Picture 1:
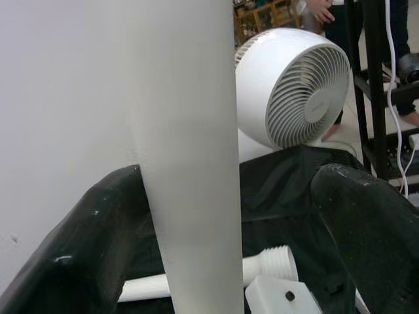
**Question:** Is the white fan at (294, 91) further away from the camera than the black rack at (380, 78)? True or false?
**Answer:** false

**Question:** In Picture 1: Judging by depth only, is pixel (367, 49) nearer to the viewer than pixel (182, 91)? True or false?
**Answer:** false

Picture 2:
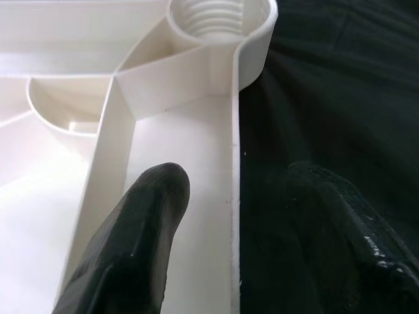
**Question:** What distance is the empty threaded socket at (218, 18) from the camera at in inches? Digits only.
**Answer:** 7.7

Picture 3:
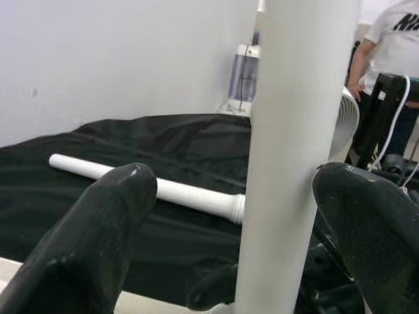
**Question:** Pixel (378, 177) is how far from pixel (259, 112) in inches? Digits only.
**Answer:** 1.8

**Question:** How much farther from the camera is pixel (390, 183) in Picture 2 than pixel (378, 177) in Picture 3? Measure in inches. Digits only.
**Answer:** 2.9

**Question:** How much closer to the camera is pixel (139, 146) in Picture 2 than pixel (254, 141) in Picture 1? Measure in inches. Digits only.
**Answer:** 18.7

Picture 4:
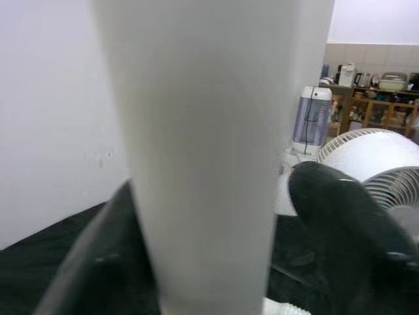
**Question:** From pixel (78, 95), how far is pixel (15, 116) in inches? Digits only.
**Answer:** 4.4

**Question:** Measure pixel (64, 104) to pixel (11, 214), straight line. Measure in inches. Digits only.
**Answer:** 8.5

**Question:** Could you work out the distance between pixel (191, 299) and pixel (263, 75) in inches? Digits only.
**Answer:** 2.2

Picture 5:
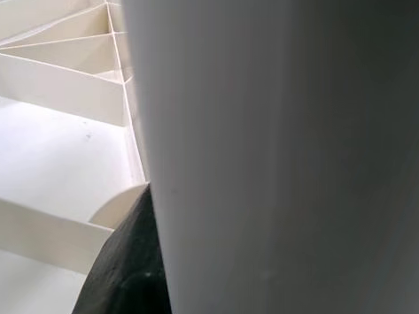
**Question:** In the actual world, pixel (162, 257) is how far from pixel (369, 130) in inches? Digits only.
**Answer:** 1.6

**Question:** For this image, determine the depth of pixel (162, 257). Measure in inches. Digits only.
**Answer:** 2.5

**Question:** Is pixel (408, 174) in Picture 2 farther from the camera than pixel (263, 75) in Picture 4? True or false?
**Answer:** true

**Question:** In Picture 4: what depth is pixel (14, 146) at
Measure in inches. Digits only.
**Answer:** 17.3

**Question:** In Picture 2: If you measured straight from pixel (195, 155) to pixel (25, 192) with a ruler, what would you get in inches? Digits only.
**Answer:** 3.8

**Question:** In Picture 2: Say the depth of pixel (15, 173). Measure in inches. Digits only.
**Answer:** 6.0

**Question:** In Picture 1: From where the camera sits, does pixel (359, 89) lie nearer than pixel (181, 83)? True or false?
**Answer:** false

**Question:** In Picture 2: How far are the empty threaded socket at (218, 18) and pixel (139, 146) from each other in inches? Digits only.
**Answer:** 4.3

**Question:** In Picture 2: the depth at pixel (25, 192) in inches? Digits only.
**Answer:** 6.0

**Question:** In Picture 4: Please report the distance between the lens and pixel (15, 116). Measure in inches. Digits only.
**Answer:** 17.0

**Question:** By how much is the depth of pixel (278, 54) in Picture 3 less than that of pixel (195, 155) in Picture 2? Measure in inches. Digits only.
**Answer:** 2.5

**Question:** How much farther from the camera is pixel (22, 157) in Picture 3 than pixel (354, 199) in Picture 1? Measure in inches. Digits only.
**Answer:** 16.2

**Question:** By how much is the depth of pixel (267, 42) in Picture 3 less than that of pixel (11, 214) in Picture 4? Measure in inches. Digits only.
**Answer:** 14.1

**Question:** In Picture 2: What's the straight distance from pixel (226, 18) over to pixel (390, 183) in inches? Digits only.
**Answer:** 5.9

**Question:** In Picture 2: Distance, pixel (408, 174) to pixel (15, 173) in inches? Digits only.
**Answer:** 8.6

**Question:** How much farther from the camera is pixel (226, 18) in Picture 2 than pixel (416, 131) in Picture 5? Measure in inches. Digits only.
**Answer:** 6.0

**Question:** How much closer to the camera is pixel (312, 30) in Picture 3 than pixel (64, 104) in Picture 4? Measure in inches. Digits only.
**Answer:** 15.8

